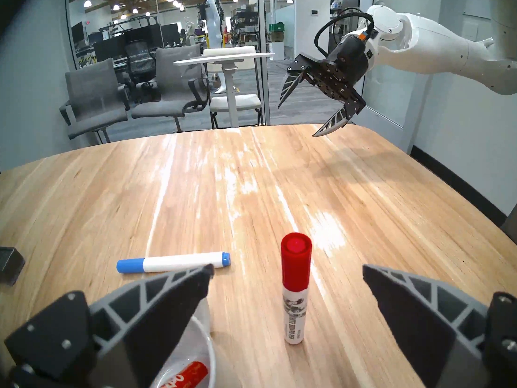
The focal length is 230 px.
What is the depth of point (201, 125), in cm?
253.9
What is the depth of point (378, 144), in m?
0.529
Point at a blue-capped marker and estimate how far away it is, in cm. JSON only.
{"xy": [219, 259], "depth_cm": 25.4}
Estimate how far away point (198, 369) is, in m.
0.144
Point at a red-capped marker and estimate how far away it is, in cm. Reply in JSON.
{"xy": [296, 245], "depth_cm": 12.0}
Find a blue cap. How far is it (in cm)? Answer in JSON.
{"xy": [125, 266], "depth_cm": 24.3}
